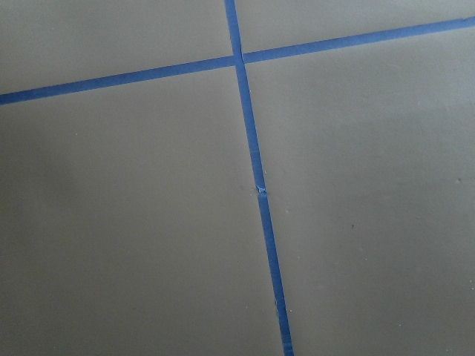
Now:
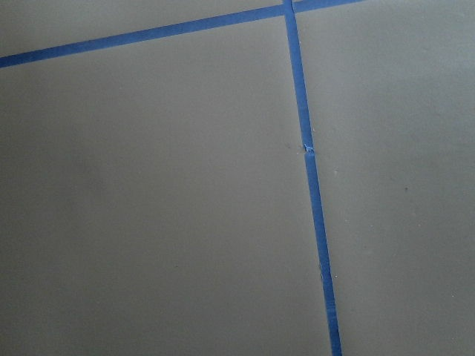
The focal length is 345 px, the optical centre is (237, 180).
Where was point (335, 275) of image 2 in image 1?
[289, 310]
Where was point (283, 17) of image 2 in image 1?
[233, 67]
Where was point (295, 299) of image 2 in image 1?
[253, 335]
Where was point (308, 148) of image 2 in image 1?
[260, 189]
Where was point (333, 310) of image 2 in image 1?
[289, 344]
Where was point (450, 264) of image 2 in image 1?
[395, 295]
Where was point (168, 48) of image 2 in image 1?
[123, 95]
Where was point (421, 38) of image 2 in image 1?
[360, 88]
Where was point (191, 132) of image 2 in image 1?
[147, 175]
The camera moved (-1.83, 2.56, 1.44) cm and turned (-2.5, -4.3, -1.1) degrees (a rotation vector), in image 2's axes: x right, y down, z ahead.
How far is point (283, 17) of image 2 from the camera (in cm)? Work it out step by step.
Match in image 1: (233, 67)
Lens distortion: small
Without the rotation = (233, 67) rotated by (2.5, 4.3, 1.1) degrees = (261, 50)
Parallax in y = 50 - 17 = 33 px
Pixels from centre = 50 - 180 = -130 px
Depth = (focal length * move down - pixels from centre * move ahead) / parallax = (345 * 2.56 - (-130) * 1.44) / 33 = (883.2 - (-187.2)) / 33 = 1070.4 / 33 = 32.4 cm
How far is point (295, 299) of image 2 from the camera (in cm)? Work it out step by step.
Match in image 1: (253, 335)
Lens distortion: small
Without the rotation = (253, 335) rotated by (2.5, 4.3, 1.1) degrees = (276, 319)
Parallax in y = 319 - 299 = 20 px
Pixels from centre = 319 - 180 = 139 px
Depth = (focal length * move down - pixels from centre * move ahead) / parallax = (345 * 2.56 - 139 * 1.44) / 20 = (883.2 - 200.16) / 20 = 683.04 / 20 = 34.2 cm
